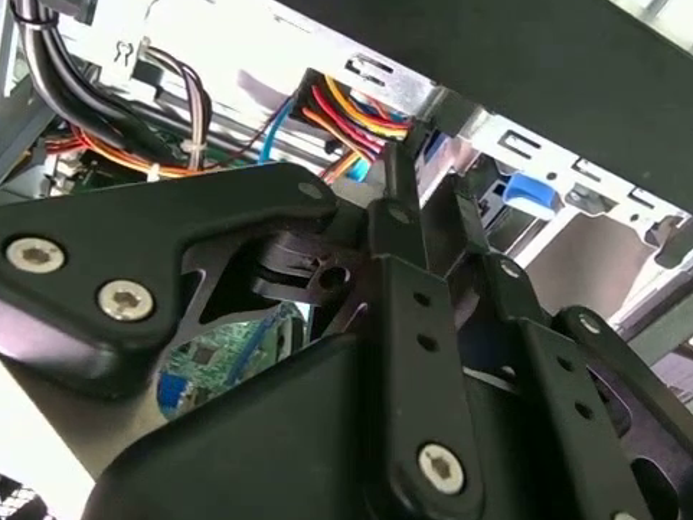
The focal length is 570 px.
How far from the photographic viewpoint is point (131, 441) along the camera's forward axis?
0.227 feet

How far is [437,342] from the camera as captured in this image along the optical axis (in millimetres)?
85

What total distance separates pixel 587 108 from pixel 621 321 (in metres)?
0.096

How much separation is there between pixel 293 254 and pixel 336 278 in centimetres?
1.1

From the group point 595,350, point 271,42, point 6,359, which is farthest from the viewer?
point 271,42

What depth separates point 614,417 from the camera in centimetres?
10.9

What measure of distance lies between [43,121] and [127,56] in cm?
5.3

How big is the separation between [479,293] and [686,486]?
0.051m

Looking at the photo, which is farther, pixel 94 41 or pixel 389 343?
pixel 94 41

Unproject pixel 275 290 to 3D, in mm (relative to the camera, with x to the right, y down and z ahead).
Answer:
(-14, 6, 114)

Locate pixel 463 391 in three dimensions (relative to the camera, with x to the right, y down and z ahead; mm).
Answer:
(16, 18, 78)

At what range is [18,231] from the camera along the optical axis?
0.241ft

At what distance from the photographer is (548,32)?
0.127m

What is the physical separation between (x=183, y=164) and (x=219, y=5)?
13.5 cm

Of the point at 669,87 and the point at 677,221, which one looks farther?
the point at 677,221

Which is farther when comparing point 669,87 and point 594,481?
point 669,87

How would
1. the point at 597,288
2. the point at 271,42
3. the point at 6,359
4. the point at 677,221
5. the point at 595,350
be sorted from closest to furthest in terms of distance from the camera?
the point at 6,359 → the point at 595,350 → the point at 271,42 → the point at 677,221 → the point at 597,288

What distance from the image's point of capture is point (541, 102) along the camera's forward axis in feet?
0.456

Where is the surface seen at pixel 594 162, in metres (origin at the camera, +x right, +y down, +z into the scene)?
(0.068, -0.027, 0.151)

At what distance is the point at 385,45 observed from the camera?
13.0 centimetres

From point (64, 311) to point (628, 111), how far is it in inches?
5.32

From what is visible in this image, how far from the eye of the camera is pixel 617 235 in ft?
0.776

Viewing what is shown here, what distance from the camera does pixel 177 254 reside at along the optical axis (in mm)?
83
